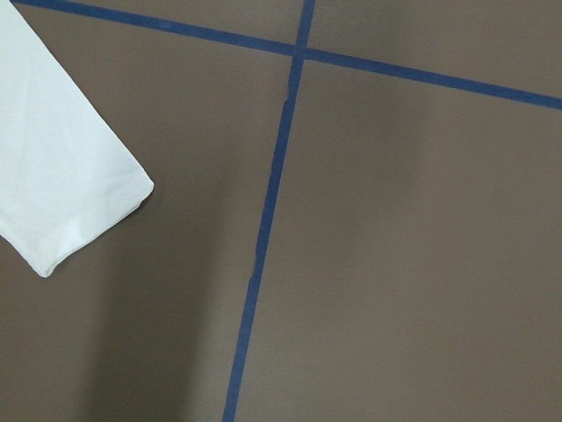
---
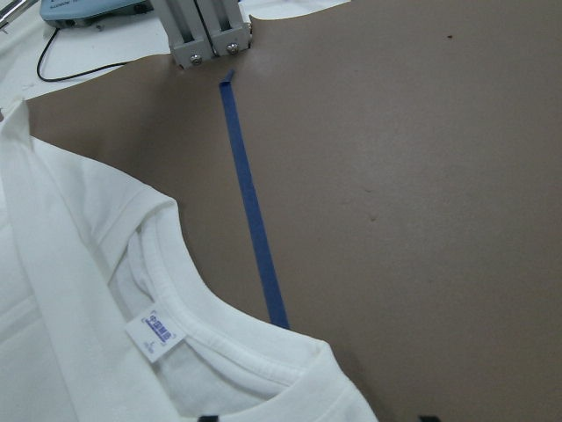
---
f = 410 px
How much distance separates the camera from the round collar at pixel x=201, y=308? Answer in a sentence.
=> The distance between the lens and the round collar at pixel x=201, y=308 is 249 mm.
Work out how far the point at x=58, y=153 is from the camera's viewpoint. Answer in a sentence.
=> The distance between the lens and the point at x=58, y=153 is 335 mm.
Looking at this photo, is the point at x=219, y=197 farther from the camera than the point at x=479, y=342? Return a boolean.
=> true
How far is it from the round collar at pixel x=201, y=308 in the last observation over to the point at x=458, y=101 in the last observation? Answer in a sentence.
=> The segment joining the round collar at pixel x=201, y=308 in the last observation and the point at x=458, y=101 in the last observation has a length of 229 mm.
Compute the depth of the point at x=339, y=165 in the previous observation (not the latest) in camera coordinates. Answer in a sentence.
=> The camera is separated from the point at x=339, y=165 in the previous observation (not the latest) by 357 mm.
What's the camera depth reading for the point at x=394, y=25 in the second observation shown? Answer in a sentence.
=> The distance between the lens and the point at x=394, y=25 in the second observation shown is 342 mm.
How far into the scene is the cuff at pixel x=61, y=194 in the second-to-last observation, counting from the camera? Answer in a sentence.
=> The depth of the cuff at pixel x=61, y=194 in the second-to-last observation is 350 mm.
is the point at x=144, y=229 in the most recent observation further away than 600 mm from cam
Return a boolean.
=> false
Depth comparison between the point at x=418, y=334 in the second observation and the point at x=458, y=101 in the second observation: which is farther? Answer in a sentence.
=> Of the point at x=418, y=334 in the second observation and the point at x=458, y=101 in the second observation, the more distant from the viewpoint is the point at x=458, y=101 in the second observation.
